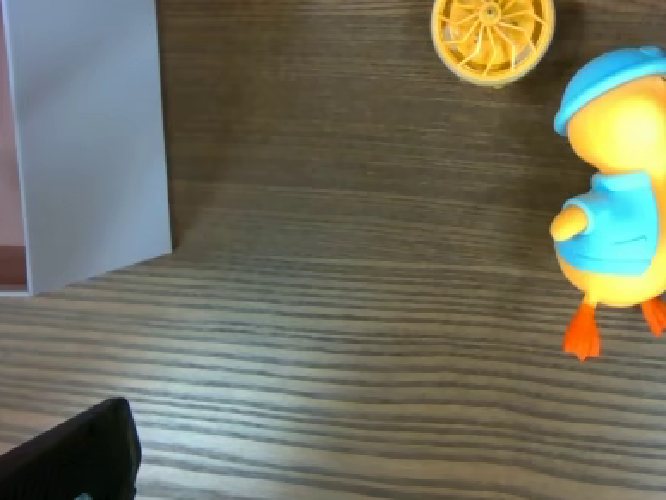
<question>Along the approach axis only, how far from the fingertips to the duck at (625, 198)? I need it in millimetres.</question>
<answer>124</answer>
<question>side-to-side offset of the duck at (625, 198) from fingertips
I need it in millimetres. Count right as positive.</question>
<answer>78</answer>
